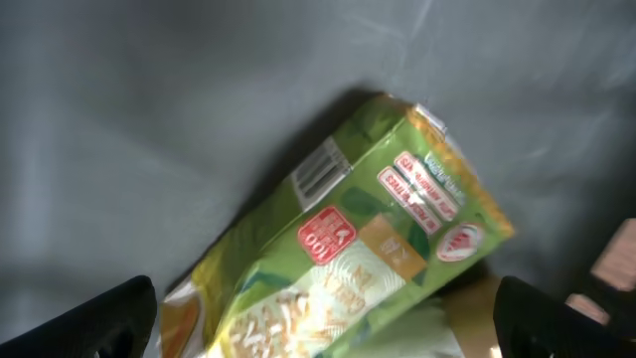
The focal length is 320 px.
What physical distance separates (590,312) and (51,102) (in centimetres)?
21.7

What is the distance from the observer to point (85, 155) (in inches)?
4.80

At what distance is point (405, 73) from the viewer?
11.7 centimetres

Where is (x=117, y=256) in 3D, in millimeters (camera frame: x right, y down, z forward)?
(-86, 33, 137)

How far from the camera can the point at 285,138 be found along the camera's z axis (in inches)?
4.86

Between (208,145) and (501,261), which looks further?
(501,261)

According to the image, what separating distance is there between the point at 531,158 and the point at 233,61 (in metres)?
0.121

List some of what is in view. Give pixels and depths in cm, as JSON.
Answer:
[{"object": "green packet", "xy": [368, 229], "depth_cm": 9.2}]

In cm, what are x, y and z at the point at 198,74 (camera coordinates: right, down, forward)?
(-4.3, -3.8, 11.4)

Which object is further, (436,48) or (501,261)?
(501,261)

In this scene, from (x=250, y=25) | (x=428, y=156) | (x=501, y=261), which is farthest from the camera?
(x=501, y=261)

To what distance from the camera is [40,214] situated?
128 millimetres

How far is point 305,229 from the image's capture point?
93mm

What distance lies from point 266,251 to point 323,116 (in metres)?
0.054

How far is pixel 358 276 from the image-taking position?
0.310 feet

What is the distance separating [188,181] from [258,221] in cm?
3.7

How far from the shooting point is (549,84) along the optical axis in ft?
0.392

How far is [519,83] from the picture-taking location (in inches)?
4.69
